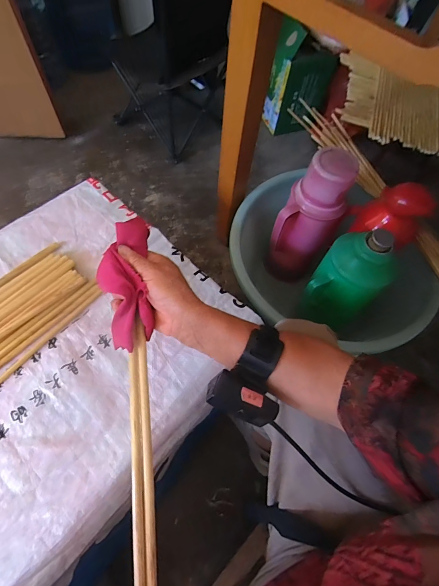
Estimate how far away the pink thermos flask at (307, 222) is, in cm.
73.3
